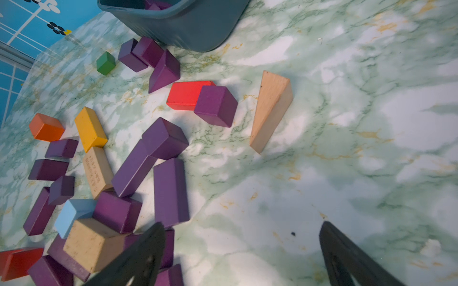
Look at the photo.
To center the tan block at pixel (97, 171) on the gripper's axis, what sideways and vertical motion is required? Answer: 18 cm left, 4 cm down.
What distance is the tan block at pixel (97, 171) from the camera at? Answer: 21 cm.
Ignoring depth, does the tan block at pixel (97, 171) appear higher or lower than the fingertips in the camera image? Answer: Higher.
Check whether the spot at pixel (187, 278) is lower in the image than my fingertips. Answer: Yes.
